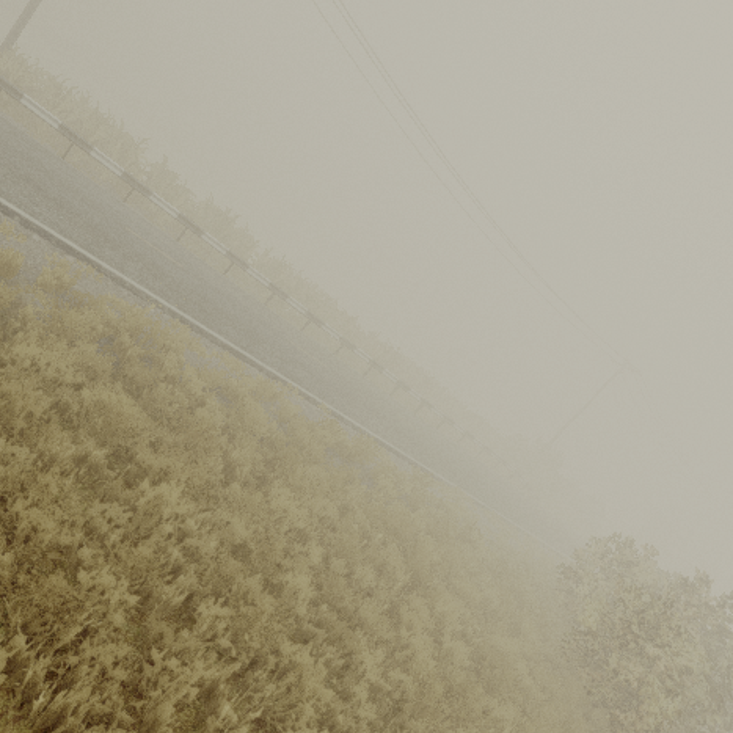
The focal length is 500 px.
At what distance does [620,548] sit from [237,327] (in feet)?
41.6

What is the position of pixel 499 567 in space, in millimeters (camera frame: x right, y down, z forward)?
(3359, 5125, 12570)

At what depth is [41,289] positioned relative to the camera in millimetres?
7701

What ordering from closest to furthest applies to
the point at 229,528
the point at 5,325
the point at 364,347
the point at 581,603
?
1. the point at 229,528
2. the point at 5,325
3. the point at 581,603
4. the point at 364,347

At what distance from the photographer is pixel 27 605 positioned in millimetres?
3128

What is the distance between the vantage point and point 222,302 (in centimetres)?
1433

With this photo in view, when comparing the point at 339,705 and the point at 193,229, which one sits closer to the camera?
the point at 339,705

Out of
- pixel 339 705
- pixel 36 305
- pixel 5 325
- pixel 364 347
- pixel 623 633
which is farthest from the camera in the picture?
pixel 364 347

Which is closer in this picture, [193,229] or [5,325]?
[5,325]

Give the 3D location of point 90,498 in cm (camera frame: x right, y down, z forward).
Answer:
(-291, 140, 510)

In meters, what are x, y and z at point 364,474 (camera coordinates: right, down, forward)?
(-0.06, 2.61, 11.84)

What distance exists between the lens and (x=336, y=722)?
4.68m

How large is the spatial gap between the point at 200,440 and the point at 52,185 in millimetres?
8781

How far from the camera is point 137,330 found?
7.97 m

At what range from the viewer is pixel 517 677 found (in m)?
8.15

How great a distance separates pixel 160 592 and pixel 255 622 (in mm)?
942

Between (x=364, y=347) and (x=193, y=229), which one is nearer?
(x=193, y=229)

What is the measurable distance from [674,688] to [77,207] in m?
15.8

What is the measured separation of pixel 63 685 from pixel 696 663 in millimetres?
11186

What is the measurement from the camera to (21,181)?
409 inches
